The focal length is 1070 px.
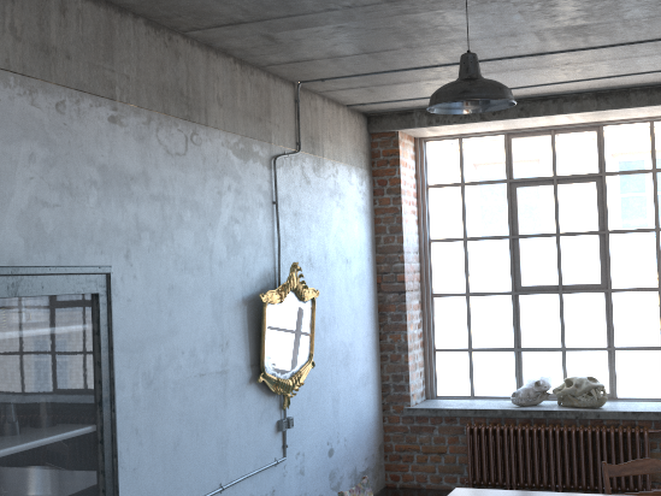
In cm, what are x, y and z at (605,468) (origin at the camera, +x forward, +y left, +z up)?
(685, -169, -137)

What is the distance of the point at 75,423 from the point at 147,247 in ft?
6.71

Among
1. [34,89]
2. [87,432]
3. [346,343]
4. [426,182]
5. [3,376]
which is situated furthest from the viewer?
[426,182]

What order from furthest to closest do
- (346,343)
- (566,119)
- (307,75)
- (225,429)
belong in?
(566,119) > (346,343) > (307,75) > (225,429)

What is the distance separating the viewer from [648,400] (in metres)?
11.2

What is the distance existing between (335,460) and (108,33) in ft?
16.3

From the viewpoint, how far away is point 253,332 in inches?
319

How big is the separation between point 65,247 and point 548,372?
23.2 ft

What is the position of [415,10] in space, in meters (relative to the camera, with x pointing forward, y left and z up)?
(6.94, -0.54, 1.53)

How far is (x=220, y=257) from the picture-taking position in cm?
759

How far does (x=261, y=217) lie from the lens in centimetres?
836

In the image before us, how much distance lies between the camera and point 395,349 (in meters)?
11.3

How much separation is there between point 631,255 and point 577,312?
2.61ft

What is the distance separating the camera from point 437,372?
12.6 metres

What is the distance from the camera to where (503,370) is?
11.7m

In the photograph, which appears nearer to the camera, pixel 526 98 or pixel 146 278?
pixel 146 278

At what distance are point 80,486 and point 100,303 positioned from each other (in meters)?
0.83

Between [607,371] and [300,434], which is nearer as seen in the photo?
[300,434]

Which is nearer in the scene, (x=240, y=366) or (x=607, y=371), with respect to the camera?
(x=240, y=366)

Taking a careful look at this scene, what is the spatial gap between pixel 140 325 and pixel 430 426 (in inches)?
211

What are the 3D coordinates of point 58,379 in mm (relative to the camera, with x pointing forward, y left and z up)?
(4545, 1178, -573)

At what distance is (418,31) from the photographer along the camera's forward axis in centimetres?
756

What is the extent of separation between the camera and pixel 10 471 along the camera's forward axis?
419cm
